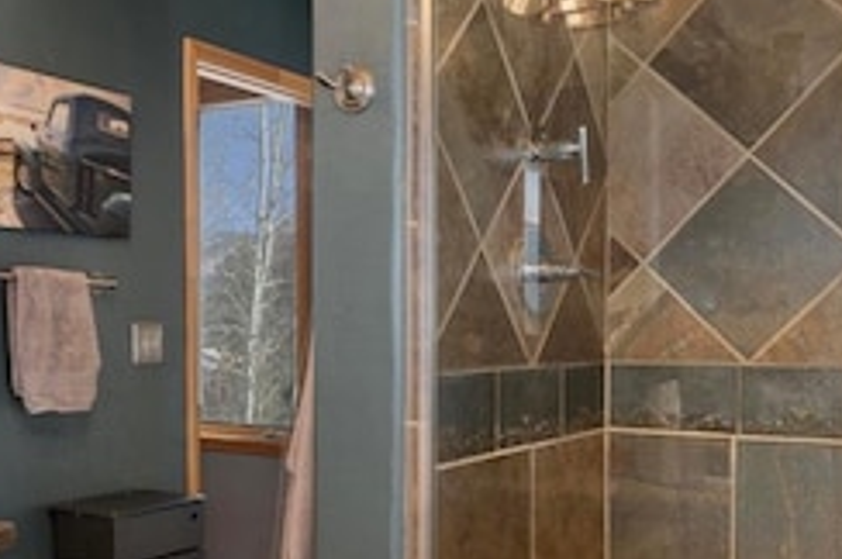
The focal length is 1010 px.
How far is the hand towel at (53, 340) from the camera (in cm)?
259.4
